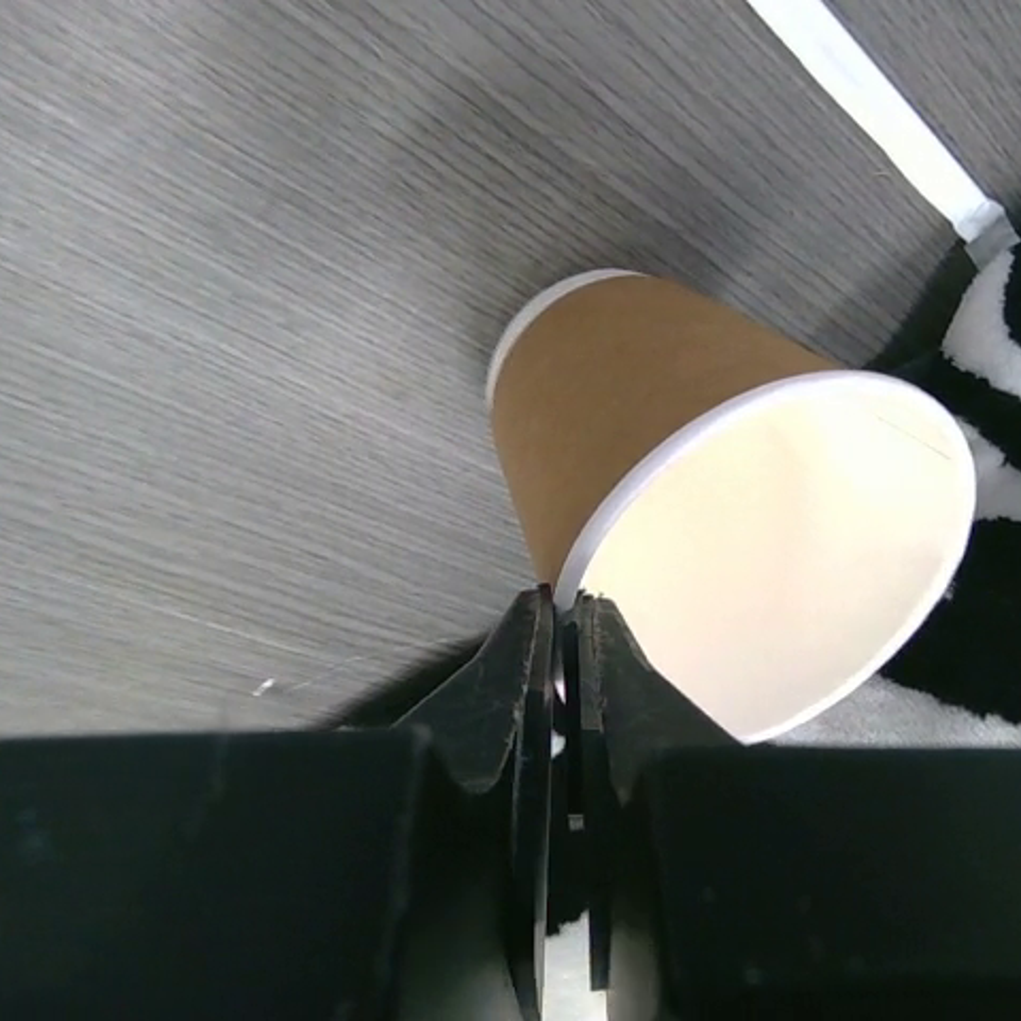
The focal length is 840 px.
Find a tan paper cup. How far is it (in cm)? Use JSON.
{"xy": [766, 500], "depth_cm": 19.9}
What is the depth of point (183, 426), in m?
0.210
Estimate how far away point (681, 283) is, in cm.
22.8
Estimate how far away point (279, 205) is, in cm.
18.6
